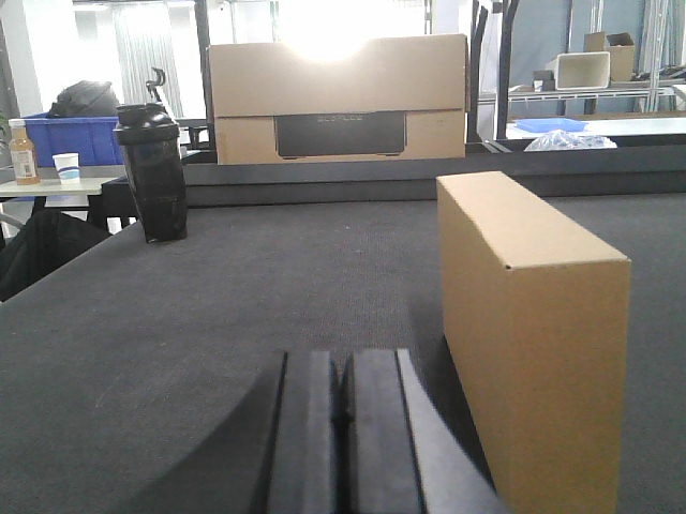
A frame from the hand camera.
### which one is more distant the black shaker bottle or the dark panel
Answer in a sentence.
The more distant is the dark panel.

### If you measured the black shaker bottle with a tape, what would you get along its longest side? Tell me briefly.
20.2 cm or so.

### What's the actual width across the black shaker bottle? Tell me briefly.
Somewhere near 7.6 cm.

